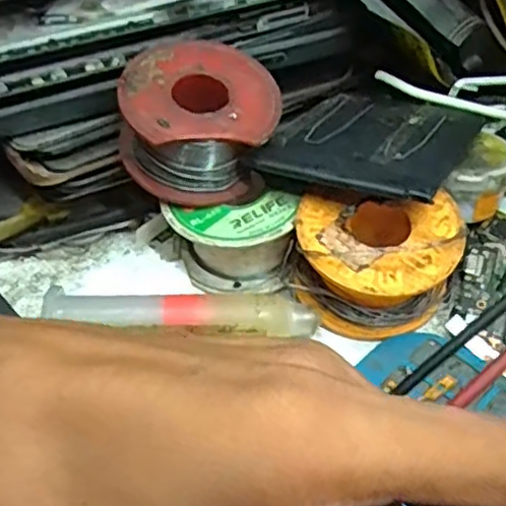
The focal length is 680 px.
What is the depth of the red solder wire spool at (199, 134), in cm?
23.0
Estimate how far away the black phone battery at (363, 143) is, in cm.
24.1
